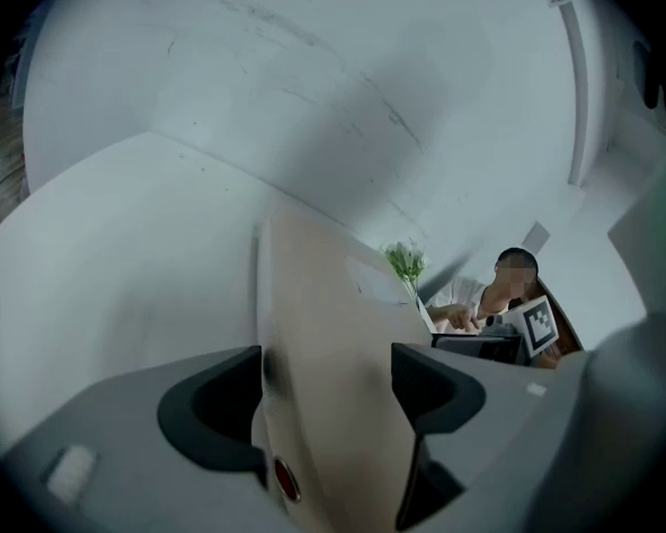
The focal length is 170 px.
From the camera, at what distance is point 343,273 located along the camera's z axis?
0.14 meters

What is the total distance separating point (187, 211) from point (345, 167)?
1.048ft

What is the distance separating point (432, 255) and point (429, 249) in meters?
0.05

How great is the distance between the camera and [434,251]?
0.68 m

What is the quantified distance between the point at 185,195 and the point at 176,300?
14.9cm

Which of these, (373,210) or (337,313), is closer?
(337,313)

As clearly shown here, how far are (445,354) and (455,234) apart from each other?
0.76 meters

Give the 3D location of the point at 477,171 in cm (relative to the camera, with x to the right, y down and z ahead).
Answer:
(47.3, -31.0, 41.4)

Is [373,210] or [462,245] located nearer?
[373,210]

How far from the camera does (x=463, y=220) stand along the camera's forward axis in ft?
1.88

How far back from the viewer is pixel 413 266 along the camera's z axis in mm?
429

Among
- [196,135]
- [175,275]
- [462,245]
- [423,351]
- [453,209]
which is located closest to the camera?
[423,351]

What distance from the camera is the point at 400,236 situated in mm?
556

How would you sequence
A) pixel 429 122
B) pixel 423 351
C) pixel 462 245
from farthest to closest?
pixel 462 245
pixel 429 122
pixel 423 351

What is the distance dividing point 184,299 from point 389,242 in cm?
56.3

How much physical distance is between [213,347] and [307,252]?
104 mm

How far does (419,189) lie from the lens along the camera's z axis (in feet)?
1.42

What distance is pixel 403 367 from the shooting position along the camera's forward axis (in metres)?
0.07

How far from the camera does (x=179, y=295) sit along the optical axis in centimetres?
11.1

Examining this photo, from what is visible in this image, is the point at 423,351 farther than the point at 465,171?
No

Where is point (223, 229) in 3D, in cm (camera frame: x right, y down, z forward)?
(-13.4, -4.5, 18.5)

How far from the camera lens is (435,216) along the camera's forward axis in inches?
20.74

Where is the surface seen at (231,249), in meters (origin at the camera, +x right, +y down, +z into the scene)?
(-0.116, -0.019, 0.177)
